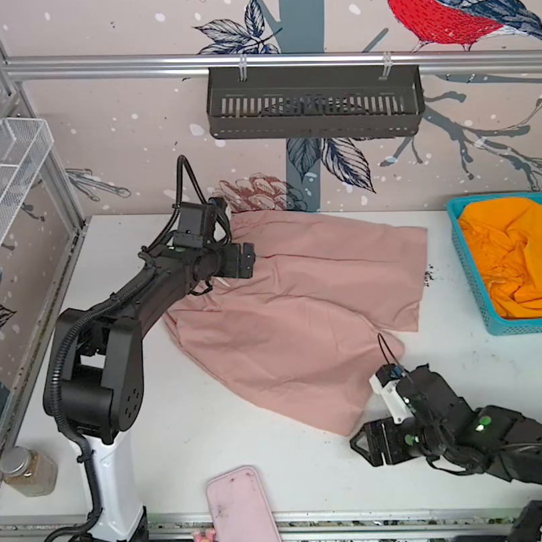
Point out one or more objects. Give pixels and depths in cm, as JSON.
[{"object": "teal plastic basket", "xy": [527, 267], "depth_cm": 101.9}, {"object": "orange shorts", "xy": [519, 243], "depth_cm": 105.4}, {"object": "black hanging wire basket", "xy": [244, 102], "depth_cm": 95.2}]
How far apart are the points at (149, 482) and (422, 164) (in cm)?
89.5
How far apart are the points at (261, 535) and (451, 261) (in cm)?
71.0
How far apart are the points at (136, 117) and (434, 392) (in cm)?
82.5
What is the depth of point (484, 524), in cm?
80.8
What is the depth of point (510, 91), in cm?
102.2
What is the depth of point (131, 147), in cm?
110.8
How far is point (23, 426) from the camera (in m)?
0.899
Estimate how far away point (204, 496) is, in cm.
79.8
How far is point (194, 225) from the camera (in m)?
0.776
